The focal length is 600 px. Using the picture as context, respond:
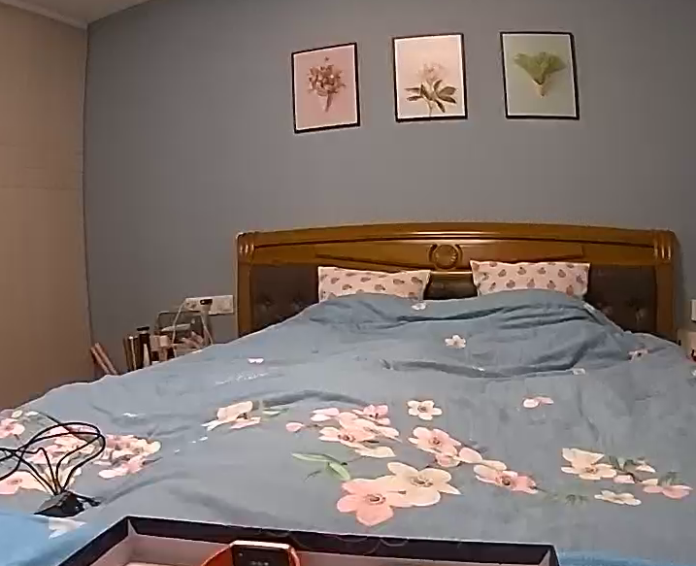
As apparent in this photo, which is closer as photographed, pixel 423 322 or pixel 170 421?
pixel 170 421

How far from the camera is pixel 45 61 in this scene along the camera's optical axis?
264.7 cm

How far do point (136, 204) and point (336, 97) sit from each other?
3.644 feet

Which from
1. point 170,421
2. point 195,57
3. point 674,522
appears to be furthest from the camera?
point 195,57

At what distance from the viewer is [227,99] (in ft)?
8.859

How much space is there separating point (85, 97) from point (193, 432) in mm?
2635

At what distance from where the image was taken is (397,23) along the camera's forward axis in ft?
8.065

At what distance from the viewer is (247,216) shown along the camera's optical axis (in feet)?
8.806

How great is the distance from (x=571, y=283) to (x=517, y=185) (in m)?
0.500

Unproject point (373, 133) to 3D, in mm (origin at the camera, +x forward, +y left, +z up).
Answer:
(2501, -100, 646)

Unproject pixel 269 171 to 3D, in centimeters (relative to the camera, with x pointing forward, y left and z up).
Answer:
(264.7, 34.7, 51.3)

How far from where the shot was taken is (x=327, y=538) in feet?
1.152

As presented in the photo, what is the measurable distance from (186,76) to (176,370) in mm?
1804

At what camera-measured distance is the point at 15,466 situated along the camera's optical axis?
0.861m

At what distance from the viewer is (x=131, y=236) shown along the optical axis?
9.451ft

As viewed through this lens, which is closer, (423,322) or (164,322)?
(423,322)

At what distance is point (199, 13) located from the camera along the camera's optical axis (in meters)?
2.740

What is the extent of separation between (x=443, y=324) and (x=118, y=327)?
1.782 m

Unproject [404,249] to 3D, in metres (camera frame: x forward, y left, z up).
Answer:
(2.383, -0.221, 0.135)

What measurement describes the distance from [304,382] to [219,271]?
1.717 m

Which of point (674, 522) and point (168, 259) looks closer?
point (674, 522)

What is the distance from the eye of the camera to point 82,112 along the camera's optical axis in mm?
2931

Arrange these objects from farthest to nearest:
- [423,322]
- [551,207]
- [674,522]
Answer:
[551,207], [423,322], [674,522]
